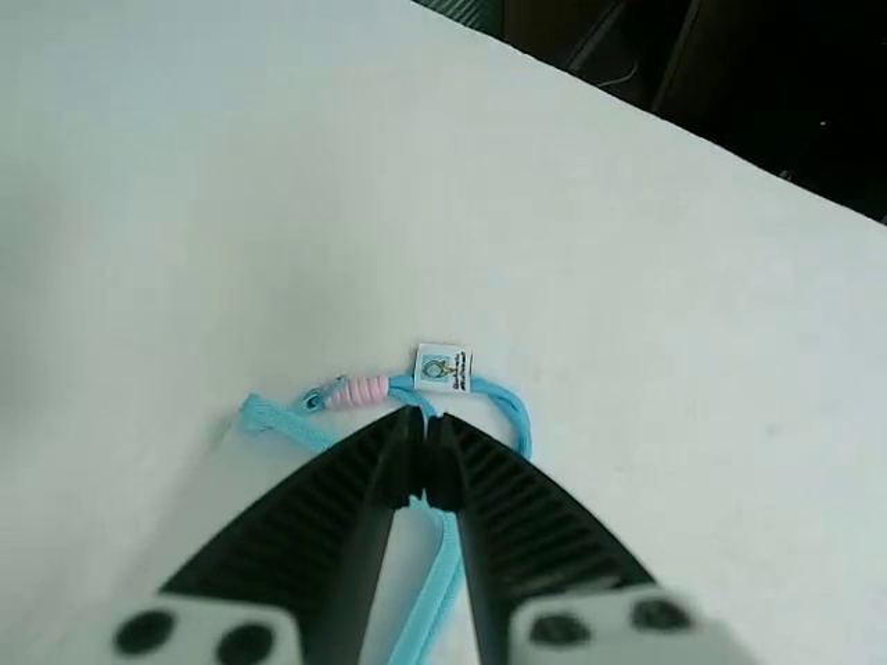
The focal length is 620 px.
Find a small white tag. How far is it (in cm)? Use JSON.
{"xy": [444, 367], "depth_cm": 32.8}
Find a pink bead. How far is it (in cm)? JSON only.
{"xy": [363, 391], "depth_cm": 32.4}
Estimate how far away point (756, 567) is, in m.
0.286
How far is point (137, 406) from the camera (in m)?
0.324
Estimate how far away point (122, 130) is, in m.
0.398
